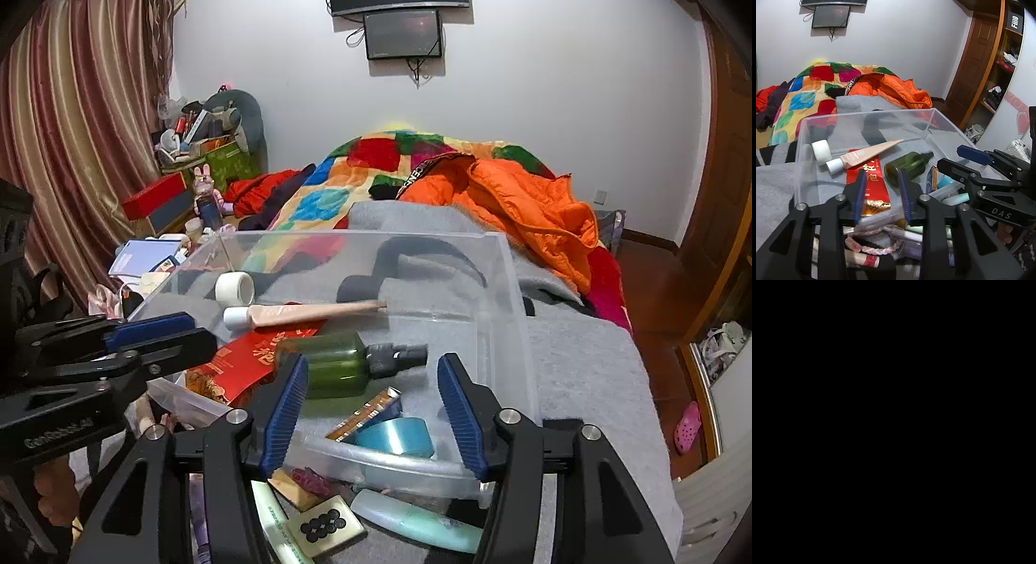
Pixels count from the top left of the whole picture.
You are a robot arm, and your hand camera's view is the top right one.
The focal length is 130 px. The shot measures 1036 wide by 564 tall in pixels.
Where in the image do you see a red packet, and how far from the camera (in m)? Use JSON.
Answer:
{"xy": [872, 183], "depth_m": 0.173}

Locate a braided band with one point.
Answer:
[875,248]

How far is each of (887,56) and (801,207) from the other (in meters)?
1.86

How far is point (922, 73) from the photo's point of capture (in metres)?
1.91

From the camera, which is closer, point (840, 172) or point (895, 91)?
point (840, 172)

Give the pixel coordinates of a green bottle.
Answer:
(905,167)

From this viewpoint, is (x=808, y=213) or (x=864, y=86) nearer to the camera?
(x=808, y=213)

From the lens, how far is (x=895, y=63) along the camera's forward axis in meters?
1.63

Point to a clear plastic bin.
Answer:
(866, 116)

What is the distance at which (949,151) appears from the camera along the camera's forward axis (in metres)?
0.25

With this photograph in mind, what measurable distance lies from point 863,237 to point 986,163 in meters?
0.19

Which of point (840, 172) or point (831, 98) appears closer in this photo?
point (840, 172)

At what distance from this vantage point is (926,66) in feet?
6.03

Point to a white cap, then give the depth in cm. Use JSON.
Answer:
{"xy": [835, 166], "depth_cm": 18.0}

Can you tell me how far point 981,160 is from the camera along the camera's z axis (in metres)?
0.16

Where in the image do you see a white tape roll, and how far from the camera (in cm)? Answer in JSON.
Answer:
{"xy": [821, 151], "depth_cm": 17.4}

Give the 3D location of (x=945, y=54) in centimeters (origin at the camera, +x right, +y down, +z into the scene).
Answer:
(85.6, -140.8, 176.6)

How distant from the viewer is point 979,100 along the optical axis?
119.2 centimetres

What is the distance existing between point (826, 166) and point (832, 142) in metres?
0.04

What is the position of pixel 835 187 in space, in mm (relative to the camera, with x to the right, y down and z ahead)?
(-87, 71, 173)

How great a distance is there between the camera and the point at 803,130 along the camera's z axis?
0.14m

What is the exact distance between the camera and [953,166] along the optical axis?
13.8 cm

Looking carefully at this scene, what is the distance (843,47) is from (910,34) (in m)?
0.90
